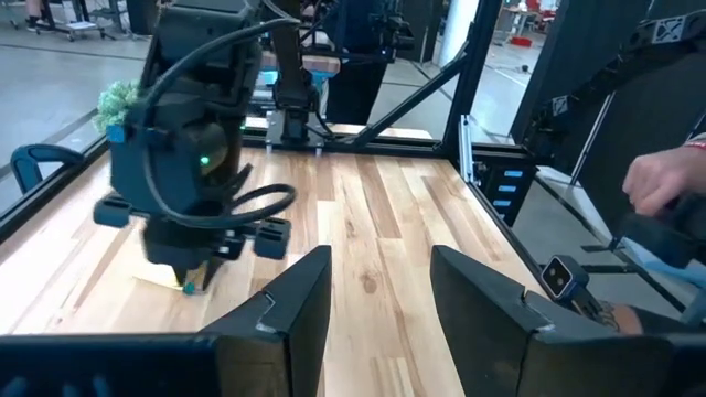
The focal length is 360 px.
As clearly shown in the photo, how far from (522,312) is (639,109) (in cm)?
275.2

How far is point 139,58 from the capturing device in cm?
425.6

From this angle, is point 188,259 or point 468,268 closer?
point 468,268

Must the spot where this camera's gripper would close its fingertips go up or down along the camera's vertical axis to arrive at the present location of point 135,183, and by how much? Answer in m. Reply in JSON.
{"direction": "up", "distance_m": 0.032}

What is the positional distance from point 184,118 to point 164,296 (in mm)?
268

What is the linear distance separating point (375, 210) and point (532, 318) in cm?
57.2

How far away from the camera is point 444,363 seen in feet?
1.283

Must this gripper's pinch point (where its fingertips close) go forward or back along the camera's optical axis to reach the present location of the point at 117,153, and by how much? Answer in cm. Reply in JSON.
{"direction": "forward", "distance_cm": 13.2}

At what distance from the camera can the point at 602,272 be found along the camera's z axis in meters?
1.968

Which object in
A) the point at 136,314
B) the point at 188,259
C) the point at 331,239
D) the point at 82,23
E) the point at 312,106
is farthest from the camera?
the point at 82,23

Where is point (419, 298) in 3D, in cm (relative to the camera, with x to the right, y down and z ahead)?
(8.4, 12.7, 46.8)

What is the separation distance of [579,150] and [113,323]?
122.53 inches

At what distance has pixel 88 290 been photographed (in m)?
0.412

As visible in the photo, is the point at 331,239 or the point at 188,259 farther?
the point at 331,239

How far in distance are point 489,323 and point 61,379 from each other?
0.068 m

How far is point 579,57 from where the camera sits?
8.224 feet

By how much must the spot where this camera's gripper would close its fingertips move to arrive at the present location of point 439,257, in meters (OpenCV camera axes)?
(0.013, -0.004, -0.010)

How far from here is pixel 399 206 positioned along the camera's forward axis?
2.141 ft

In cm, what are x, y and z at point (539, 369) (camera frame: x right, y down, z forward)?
(3.0, 2.7, 5.7)

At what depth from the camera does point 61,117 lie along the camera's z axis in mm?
2680

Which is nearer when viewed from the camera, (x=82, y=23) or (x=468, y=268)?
(x=468, y=268)

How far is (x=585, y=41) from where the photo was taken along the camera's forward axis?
245.2 centimetres

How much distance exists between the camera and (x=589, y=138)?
2.610m

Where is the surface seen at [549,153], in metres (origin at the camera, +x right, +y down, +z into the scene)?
(0.484, -0.119, 0.883)

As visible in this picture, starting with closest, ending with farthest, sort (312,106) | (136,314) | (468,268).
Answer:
(468,268), (136,314), (312,106)

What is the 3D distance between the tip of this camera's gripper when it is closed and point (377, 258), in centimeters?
42.1

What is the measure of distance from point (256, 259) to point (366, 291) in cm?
15.7
